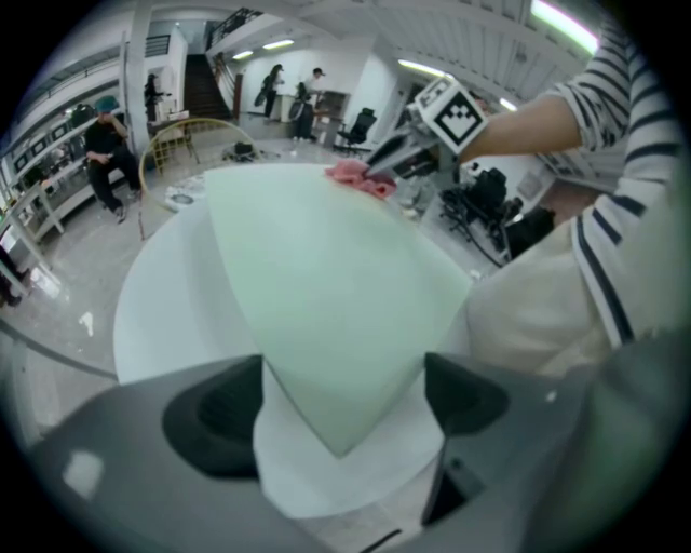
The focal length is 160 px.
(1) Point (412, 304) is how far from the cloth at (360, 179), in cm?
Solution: around 20.6 cm
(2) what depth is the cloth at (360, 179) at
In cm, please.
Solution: around 22.9 cm
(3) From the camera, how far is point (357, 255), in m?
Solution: around 0.127 m
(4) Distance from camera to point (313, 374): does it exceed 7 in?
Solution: no
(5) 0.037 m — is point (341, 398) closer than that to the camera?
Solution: no
